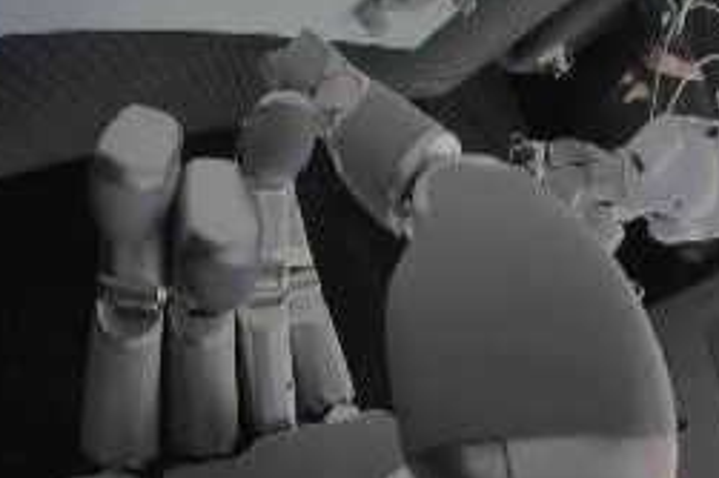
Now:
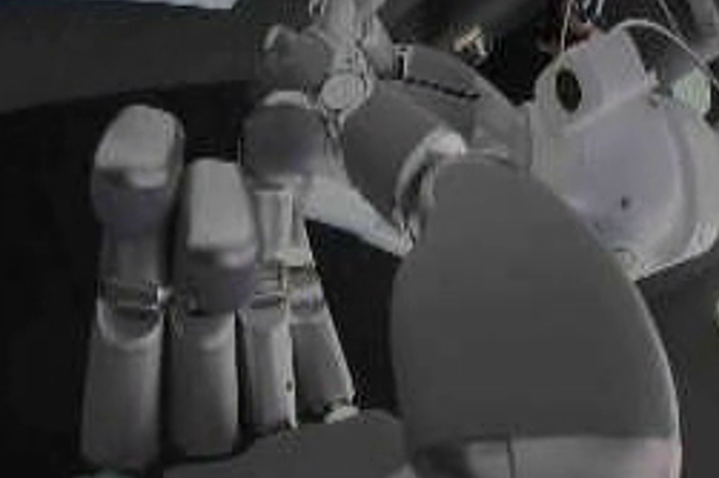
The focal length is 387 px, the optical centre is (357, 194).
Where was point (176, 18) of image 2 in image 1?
[375, 55]
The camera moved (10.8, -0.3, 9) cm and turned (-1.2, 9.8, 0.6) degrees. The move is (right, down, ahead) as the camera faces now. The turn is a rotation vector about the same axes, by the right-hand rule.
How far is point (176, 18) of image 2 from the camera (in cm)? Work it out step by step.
Match in image 1: (375, 55)
Lens distortion: too large to triangulate
Estimated depth ≈ 30.1 cm
